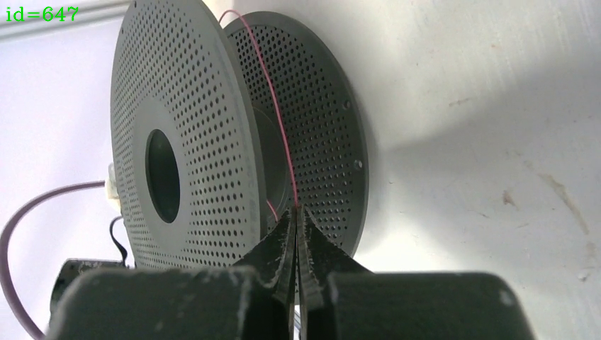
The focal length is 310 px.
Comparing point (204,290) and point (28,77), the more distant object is point (28,77).
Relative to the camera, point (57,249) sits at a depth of 607 mm.
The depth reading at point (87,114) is 627 mm.
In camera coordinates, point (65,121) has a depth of 615 mm.
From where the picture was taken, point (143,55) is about 161 mm away.
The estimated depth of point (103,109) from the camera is 637 mm.
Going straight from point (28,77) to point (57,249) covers 344 mm.
